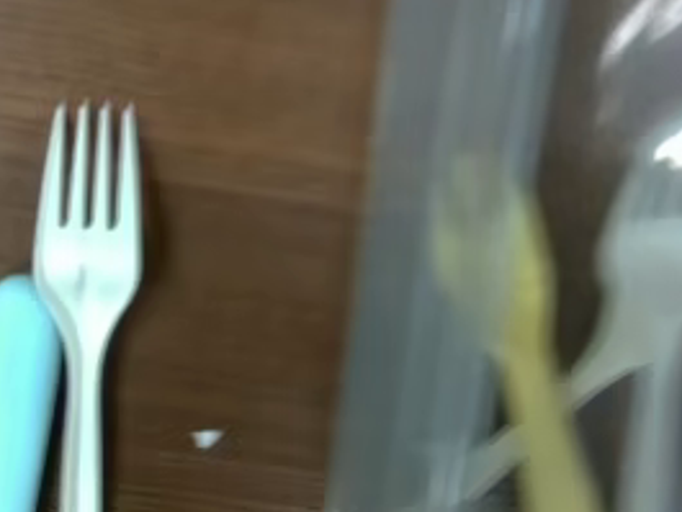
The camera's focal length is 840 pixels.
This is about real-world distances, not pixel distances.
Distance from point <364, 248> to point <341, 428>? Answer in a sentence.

Going straight from point <341, 428> to point <364, 248> covers 2.1 inches.

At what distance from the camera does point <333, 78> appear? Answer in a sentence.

The depth at point <333, 78> is 8.8 inches.

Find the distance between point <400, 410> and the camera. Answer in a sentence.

In camera coordinates, point <400, 410> has a depth of 9.8 inches.

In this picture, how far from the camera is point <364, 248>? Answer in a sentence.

From the lens, point <364, 248> is about 9.3 inches away.

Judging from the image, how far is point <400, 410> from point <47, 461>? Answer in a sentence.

Taking depth into account, point <400, 410> and point <47, 461> are 4.1 inches apart.

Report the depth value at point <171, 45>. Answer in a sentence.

Along the camera's viewing axis, point <171, 45> is 8.4 inches out.

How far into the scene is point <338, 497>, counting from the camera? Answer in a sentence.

From the viewpoint of this photo, point <338, 497> is 9.9 inches away.

